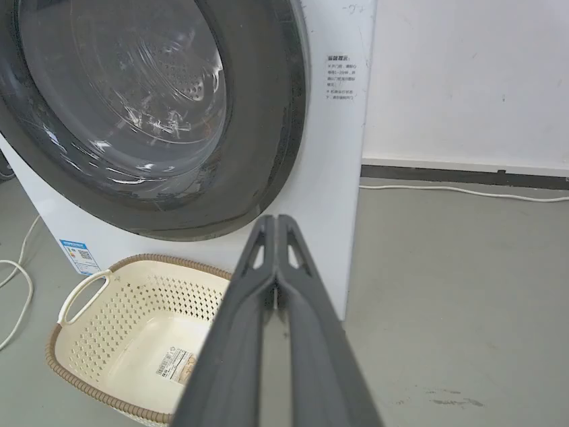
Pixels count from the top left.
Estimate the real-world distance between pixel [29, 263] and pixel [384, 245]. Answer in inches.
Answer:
35.9
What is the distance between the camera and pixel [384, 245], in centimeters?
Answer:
81.3
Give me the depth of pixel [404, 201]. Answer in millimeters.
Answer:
937
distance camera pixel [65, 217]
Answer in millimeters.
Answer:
618
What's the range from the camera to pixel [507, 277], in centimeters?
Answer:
71.8
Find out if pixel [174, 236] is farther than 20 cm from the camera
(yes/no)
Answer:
Yes
